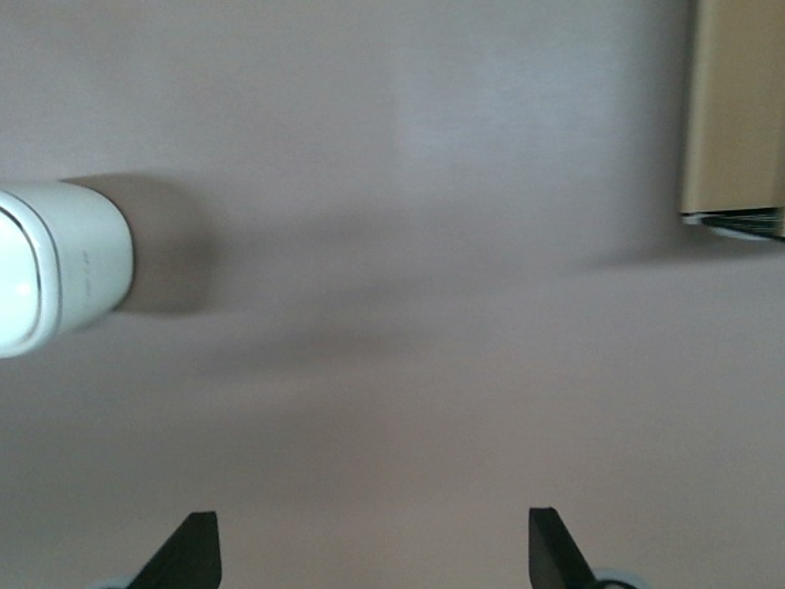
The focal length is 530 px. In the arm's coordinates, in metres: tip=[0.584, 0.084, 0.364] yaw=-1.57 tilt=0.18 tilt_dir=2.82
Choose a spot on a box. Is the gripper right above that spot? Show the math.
Box: at (759, 107)
Where the gripper would land: (424, 270)
Offset right in the picture ≈ 0.235 m
Offset up in the picture ≈ 0.131 m
Picture right, in the arm's axes = (cos(yaw), sin(yaw)) = (cos(-1.57), sin(-1.57)) = (0.001, -1.000)
Picture up, in the arm's axes = (-sin(yaw), cos(yaw)) = (1.000, 0.001)
Move = offset right × picture right + offset up × picture up = 0.235 × (0.001, -1.000) + 0.131 × (1.000, 0.001) = (0.131, -0.235) m
Goal = tip + move = (0.584, 0.084) + (0.131, -0.235) = (0.715, -0.151) m
Length of the move = √(0.131² + (-0.235)²) = 0.269 m
Lined up (within 0.02 m)? 0.269 ≥ 0.02, so no
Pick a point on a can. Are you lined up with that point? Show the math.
Can: at (48, 270)
Where the gripper would land: (424, 270)
Offset right in the picture ≈ -0.277 m
Offset up in the picture ≈ 0.026 m
Picture right, in the arm's axes = (cos(yaw), sin(yaw)) = (cos(-1.57), sin(-1.57)) = (0.001, -1.000)
Picture up, in the arm's axes = (-sin(yaw), cos(yaw)) = (1.000, 0.001)
Move = offset right × picture right + offset up × picture up = -0.277 × (0.001, -1.000) + 0.026 × (1.000, 0.001) = (0.026, 0.277) m
Goal = tip + move = (0.584, 0.084) + (0.026, 0.277) = (0.610, 0.361) m
Length of the move = √(0.026² + 0.277²) = 0.278 m
Lined up (within 0.02 m)? 0.278 ≥ 0.02, so no
